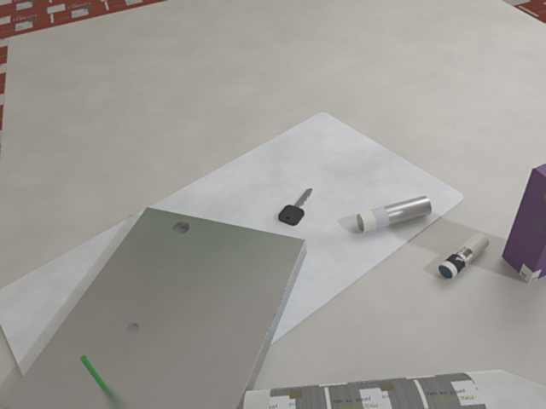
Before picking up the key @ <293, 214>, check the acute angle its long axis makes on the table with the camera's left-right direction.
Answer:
58°
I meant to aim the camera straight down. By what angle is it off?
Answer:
46°
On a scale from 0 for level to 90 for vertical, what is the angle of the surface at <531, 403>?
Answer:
26°
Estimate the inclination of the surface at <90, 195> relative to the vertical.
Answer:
90°
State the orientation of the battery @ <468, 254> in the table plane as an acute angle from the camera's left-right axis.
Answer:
40°
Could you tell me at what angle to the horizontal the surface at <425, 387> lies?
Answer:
31°
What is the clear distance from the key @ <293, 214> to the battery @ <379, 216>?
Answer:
0.05 m
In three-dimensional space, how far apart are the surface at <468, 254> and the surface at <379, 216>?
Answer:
0.08 m
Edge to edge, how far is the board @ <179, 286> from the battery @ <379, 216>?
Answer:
0.05 m
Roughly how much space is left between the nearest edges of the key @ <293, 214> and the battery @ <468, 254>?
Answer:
0.13 m
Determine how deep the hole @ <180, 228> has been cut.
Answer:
0.01 m
